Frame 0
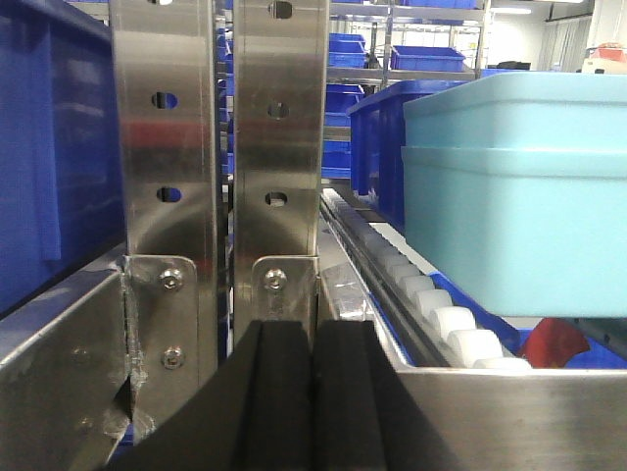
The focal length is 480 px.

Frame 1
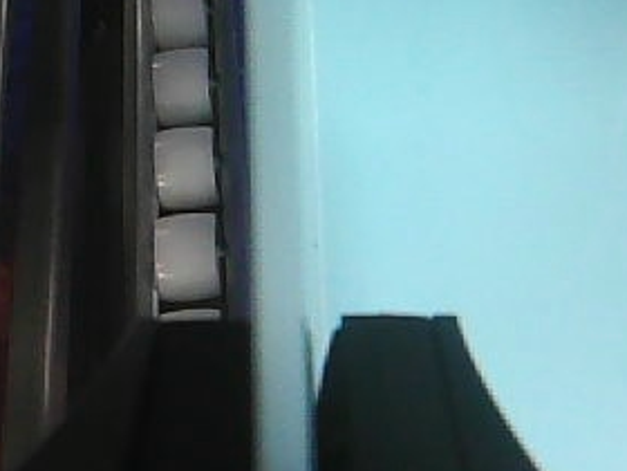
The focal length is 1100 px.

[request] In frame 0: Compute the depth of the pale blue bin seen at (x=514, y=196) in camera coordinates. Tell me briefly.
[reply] Close to 27.3 centimetres.
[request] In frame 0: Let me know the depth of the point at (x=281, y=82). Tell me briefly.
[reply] Roughly 24.8 centimetres from the viewpoint.
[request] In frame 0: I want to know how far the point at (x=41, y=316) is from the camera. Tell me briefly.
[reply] 22.9 centimetres, roughly.
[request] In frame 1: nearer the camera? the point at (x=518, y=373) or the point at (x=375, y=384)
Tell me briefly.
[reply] Looks like the point at (x=375, y=384).
